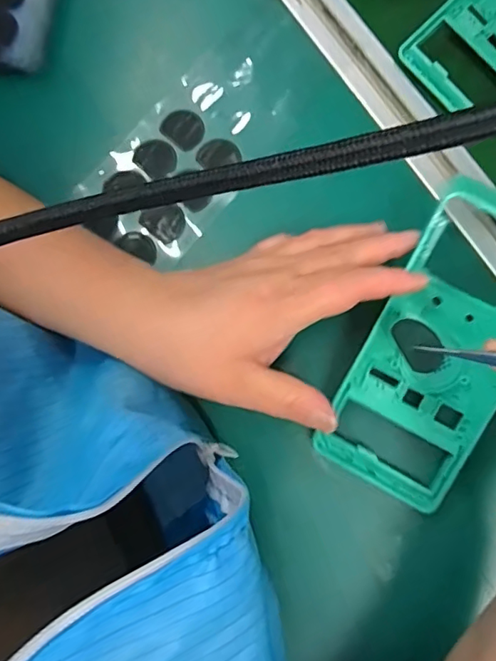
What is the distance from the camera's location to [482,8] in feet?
1.09

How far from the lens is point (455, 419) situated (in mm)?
307

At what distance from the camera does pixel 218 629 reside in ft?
0.64

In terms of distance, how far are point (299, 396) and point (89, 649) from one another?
13.9 cm

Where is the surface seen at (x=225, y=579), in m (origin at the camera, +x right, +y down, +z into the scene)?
(-0.006, 0.082, 0.197)

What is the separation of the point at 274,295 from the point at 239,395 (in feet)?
0.18

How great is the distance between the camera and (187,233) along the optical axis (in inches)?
13.94

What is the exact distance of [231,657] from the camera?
199 mm

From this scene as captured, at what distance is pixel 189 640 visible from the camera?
0.627ft

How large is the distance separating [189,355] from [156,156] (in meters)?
0.17

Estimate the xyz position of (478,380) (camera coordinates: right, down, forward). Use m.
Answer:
(0.136, 0.026, 0.304)

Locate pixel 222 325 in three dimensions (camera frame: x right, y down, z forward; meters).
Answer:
(-0.011, -0.006, 0.273)

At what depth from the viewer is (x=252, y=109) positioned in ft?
1.16

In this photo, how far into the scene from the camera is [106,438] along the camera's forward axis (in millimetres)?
235

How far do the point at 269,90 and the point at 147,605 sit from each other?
1.002 feet

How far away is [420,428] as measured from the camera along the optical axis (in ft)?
1.01
